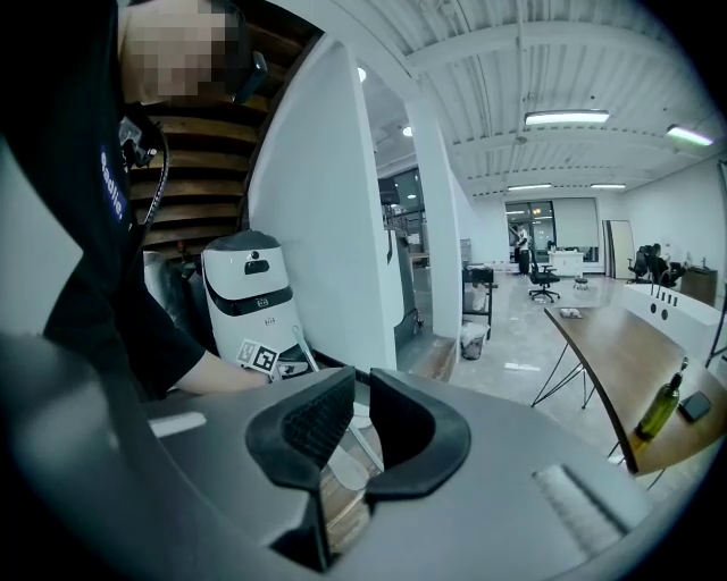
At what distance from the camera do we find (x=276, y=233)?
133.9cm

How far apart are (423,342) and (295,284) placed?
3.953ft

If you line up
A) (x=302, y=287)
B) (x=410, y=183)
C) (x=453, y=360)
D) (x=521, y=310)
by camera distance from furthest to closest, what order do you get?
(x=410, y=183) → (x=521, y=310) → (x=453, y=360) → (x=302, y=287)

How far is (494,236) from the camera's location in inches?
193.52

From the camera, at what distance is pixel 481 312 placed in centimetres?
174.2

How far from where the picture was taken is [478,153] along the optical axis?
7.960 feet

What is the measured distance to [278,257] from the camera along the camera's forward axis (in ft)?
3.644

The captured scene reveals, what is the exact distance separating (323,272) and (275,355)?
27.19 inches

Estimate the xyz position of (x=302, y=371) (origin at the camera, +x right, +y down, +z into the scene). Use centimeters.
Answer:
(-19.1, 27.0, 47.2)

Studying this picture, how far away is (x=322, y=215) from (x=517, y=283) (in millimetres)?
5303

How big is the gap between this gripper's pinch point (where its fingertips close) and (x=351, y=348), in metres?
0.994

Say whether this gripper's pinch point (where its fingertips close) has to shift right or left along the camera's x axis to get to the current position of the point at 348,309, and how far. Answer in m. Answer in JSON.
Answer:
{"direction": "left", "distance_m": 0.091}

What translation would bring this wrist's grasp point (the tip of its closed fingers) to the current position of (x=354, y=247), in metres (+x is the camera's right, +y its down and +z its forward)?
(-0.045, -0.232, 0.744)

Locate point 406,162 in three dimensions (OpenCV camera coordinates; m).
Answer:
(1.689, -5.000, 6.142)

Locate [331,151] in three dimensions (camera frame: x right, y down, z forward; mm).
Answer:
(-192, -743, 815)

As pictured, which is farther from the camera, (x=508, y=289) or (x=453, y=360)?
(x=508, y=289)

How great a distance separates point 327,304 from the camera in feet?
3.518

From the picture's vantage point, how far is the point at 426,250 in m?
6.923

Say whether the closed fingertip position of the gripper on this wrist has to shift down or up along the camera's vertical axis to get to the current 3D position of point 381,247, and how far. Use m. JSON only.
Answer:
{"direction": "up", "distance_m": 0.225}

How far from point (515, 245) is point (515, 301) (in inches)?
132.94

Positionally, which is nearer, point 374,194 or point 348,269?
point 374,194

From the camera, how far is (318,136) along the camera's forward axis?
0.847 m

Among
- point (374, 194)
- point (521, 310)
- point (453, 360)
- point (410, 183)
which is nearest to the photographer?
point (374, 194)

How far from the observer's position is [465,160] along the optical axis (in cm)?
276.2

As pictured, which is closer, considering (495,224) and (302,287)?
(302,287)

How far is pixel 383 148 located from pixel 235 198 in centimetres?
664.9

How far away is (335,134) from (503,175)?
469.0cm
